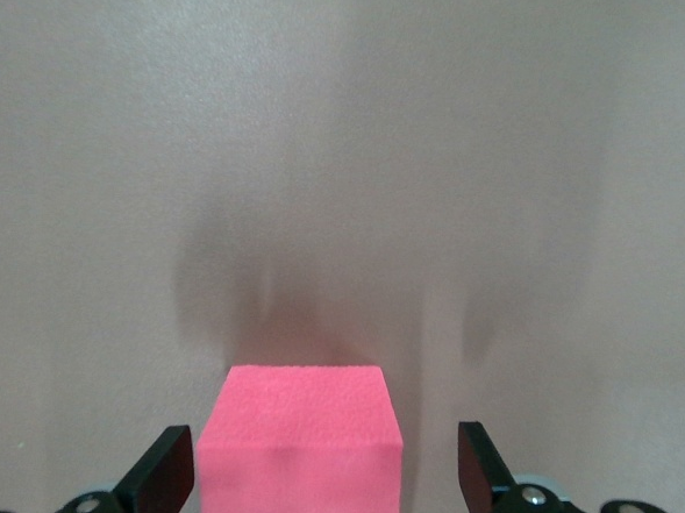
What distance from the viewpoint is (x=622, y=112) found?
175 millimetres

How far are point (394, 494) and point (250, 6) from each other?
167mm

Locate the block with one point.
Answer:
(297, 453)

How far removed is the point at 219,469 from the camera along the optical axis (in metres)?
0.119

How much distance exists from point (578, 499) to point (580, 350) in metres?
0.073

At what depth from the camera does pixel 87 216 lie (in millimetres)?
169

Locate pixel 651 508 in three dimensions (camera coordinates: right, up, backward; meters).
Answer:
(0.066, -0.054, -0.092)

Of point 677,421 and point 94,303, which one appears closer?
point 94,303

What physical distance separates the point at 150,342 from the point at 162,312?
1.3 cm

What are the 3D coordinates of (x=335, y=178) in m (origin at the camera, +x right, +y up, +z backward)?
(-0.003, 0.030, -0.173)

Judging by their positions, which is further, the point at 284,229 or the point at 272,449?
the point at 284,229

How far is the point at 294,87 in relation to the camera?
6.57 inches

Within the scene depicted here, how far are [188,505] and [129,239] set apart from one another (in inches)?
4.40

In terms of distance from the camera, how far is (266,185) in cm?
17.2

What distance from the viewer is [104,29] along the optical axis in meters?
0.160

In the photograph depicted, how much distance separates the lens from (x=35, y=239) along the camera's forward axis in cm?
16.9

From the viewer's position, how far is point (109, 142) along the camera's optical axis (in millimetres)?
166

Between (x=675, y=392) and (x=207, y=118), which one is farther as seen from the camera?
(x=675, y=392)
